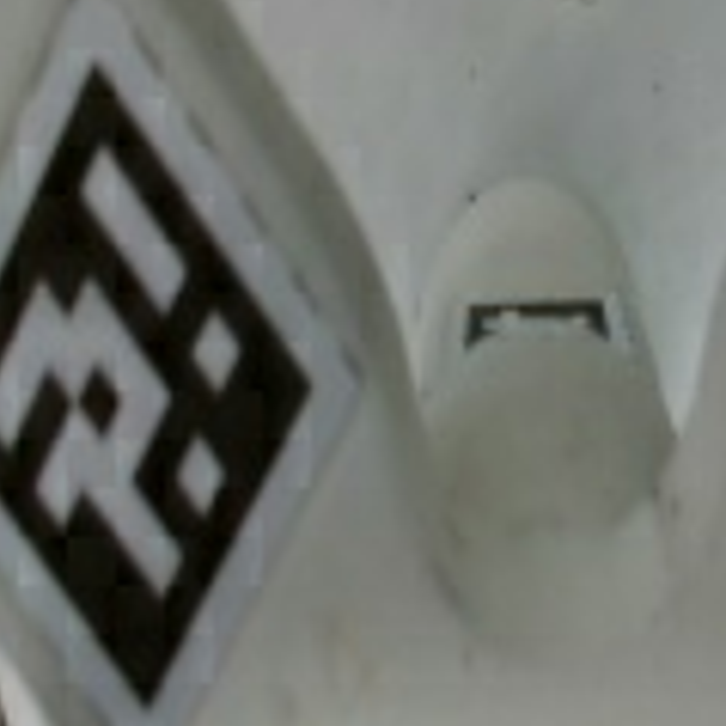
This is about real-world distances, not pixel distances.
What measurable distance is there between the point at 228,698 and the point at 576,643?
0.089ft

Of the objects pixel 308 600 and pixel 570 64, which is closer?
pixel 308 600

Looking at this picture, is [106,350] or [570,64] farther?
[570,64]

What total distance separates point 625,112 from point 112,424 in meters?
0.116

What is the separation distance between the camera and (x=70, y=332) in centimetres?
7.5

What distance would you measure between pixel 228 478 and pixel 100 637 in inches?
0.51

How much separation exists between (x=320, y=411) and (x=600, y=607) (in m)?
0.022

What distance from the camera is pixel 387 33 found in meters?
0.172

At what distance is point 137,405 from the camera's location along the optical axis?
0.075 m

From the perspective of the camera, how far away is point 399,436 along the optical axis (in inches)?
2.89

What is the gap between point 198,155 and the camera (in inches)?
2.81

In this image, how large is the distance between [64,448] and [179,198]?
15mm

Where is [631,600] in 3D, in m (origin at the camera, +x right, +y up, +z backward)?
(0.019, -0.010, -0.069)

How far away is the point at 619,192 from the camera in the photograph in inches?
6.69

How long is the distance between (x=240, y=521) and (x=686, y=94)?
4.62 inches

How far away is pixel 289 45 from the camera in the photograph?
17.5cm

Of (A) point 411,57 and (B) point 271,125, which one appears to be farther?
(A) point 411,57

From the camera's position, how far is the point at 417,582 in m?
0.073

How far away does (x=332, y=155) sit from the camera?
177mm

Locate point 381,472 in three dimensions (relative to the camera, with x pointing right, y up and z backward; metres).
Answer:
(0.001, -0.005, -0.073)

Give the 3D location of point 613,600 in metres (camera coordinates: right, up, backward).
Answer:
(0.018, -0.010, -0.069)
